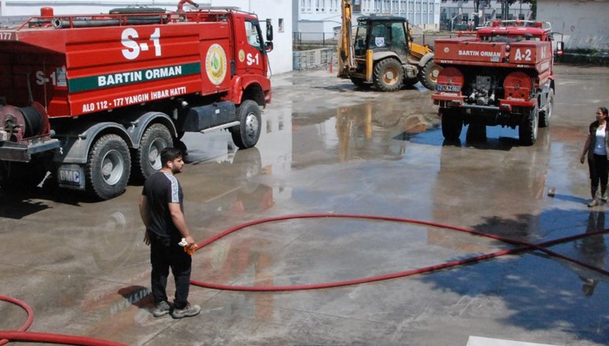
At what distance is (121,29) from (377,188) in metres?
4.86

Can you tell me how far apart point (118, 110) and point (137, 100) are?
14.6 inches

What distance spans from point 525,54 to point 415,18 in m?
60.6

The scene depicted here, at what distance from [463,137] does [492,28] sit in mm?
3243

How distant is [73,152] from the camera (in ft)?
36.1

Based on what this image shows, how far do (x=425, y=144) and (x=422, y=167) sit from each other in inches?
103

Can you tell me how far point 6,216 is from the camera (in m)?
10.9

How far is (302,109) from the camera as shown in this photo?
22078mm

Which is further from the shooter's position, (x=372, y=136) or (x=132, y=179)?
(x=372, y=136)

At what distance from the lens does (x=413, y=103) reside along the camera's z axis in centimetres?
2357

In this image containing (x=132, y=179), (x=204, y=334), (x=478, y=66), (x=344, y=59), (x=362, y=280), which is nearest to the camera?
(x=204, y=334)

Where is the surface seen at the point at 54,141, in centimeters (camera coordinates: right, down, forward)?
(-359, -46, 1069)

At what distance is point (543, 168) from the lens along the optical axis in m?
14.1

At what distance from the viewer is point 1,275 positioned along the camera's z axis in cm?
845

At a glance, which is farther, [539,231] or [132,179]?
[132,179]

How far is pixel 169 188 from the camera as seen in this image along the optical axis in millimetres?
6689

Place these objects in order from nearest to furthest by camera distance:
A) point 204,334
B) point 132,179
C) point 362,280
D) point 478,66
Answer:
point 204,334
point 362,280
point 132,179
point 478,66

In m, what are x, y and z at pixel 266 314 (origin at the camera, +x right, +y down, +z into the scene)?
(-0.37, 1.39, 7.26)

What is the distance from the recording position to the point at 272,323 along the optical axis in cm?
705

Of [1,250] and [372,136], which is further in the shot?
[372,136]

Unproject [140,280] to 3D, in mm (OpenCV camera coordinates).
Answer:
(-1836, 1199, 8323)

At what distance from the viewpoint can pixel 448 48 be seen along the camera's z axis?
1585 cm

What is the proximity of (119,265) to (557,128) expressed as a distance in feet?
43.8
